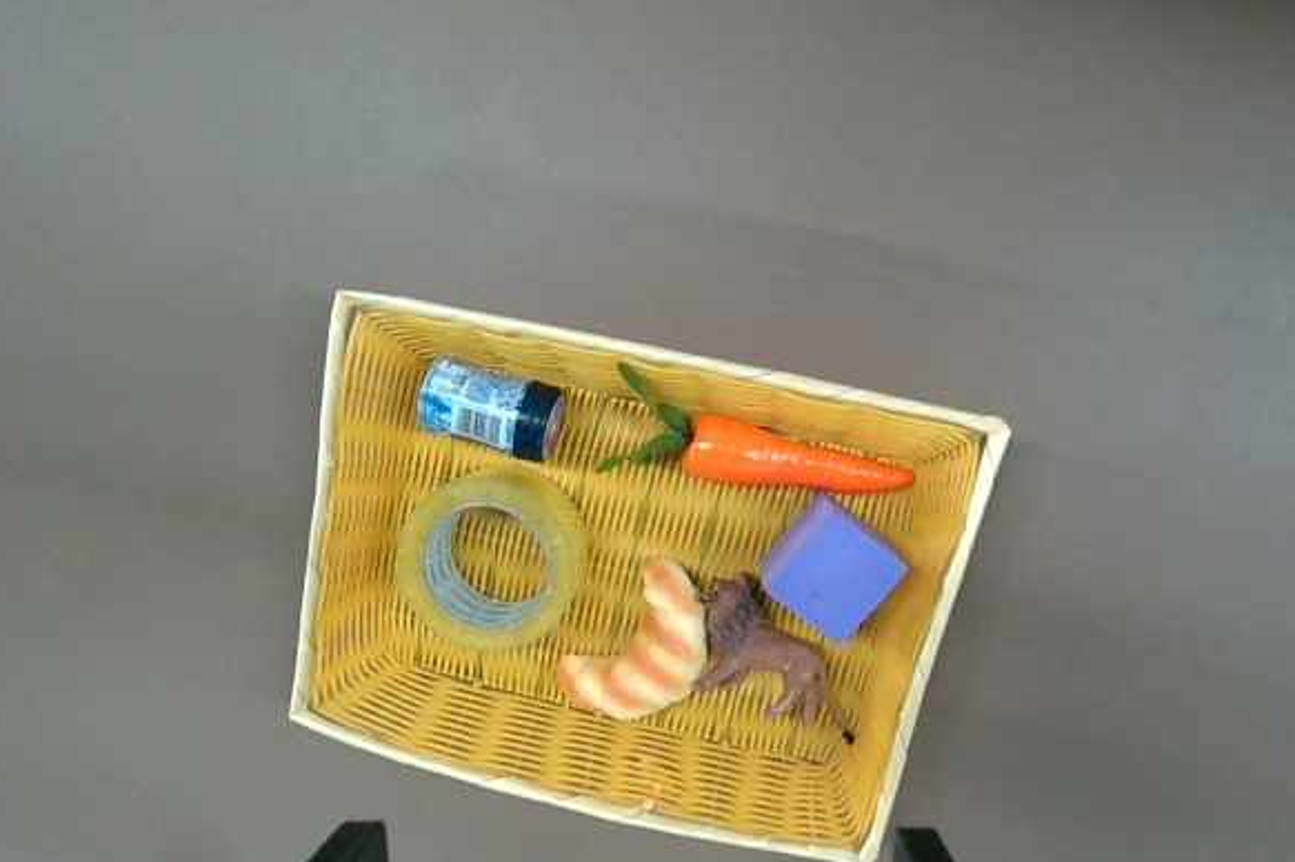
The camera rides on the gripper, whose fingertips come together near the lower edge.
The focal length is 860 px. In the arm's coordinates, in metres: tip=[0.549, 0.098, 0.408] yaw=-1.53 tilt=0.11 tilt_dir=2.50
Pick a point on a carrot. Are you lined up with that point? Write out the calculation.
Carrot: pixel (727, 447)
Spot straight below the gripper: (727, 499)
Offset right in the image ≈ 0.002 m
Offset up in the image ≈ 0.037 m
Image right, in the arm's axes = (cos(yaw), sin(yaw)) = (cos(-1.53), sin(-1.53)) = (0.041, -0.999)
Image up, in the arm's axes = (-sin(yaw), cos(yaw)) = (0.999, 0.041)
Move = offset right * image right + offset up * image up = 0.002 * (0.041, -0.999) + 0.037 * (0.999, 0.041) = (0.037, 0.000) m
Target = tip + move = (0.549, 0.098) + (0.037, 0.000) = (0.586, 0.098) m
Distance to move = sqrt(0.037^2 + 0.000^2) = 0.037 m
Lined up (within 0.02 m)? 0.037 >= 0.02, so no
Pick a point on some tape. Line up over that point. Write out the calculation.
Tape: pixel (460, 614)
Spot straight below the gripper: (727, 499)
Offset right in the image ≈ -0.168 m
Offset up in the image ≈ -0.067 m
Image right, in the arm's axes = (cos(yaw), sin(yaw)) = (cos(-1.53), sin(-1.53)) = (0.041, -0.999)
Image up, in the arm's axes = (-sin(yaw), cos(yaw)) = (0.999, 0.041)
Move = offset right * image right + offset up * image up = -0.168 * (0.041, -0.999) + (-0.067) * (0.999, 0.041) = (-0.074, 0.165) m
Target = tip + move = (0.549, 0.098) + (-0.074, 0.165) = (0.475, 0.263) m
Distance to move = sqrt((-0.074)^2 + 0.165^2) = 0.181 m
Lined up to begin with (within 0.02 m)? 0.181 >= 0.02, so no
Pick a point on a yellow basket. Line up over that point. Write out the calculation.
Yellow basket: pixel (707, 769)
Spot straight below the gripper: (727, 499)
Offset right in the image ≈ -0.013 m
Offset up in the image ≈ -0.179 m
Image right, in the arm's axes = (cos(yaw), sin(yaw)) = (cos(-1.53), sin(-1.53)) = (0.041, -0.999)
Image up, in the arm's axes = (-sin(yaw), cos(yaw)) = (0.999, 0.041)
Move = offset right * image right + offset up * image up = -0.013 * (0.041, -0.999) + (-0.179) * (0.999, 0.041) = (-0.179, 0.006) m
Target = tip + move = (0.549, 0.098) + (-0.179, 0.006) = (0.370, 0.104) m
Distance to move = sqrt((-0.179)^2 + 0.006^2) = 0.179 m
Lined up to begin with (within 0.02 m)? 0.179 >= 0.02, so no
